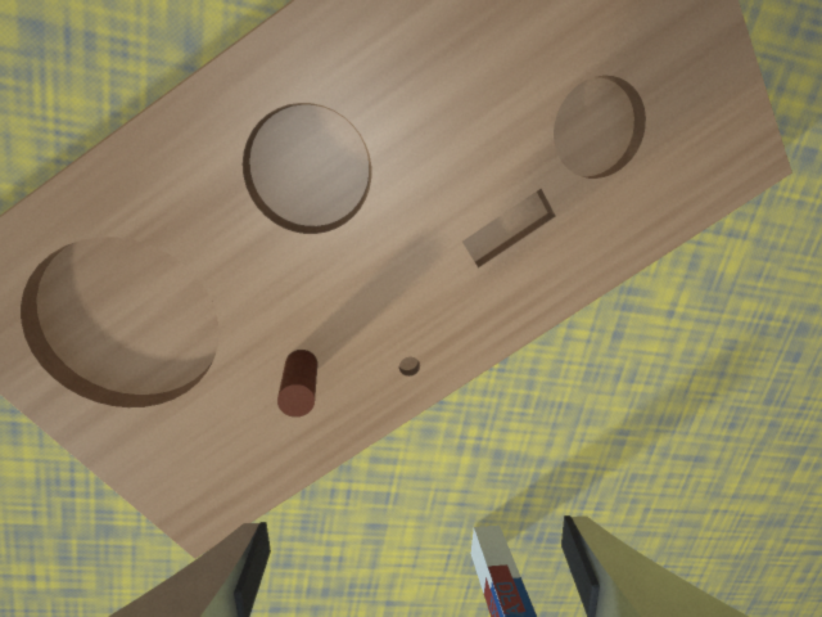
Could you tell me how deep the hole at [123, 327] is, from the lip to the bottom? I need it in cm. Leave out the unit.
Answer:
0.7
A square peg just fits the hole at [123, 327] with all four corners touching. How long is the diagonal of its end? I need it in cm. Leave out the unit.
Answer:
4.9
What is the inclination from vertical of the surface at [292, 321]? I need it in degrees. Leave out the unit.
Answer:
90
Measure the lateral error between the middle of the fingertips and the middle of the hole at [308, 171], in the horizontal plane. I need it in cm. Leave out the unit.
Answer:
8.1
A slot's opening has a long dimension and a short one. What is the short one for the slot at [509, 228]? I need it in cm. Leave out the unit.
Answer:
0.9
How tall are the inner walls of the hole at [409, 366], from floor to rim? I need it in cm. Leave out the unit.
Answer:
0.4
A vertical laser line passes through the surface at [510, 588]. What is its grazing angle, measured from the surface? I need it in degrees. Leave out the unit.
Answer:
0
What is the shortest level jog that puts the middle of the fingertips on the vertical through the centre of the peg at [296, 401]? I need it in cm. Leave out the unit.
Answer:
3.7
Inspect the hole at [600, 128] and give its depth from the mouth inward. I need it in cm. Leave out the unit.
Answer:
0.6
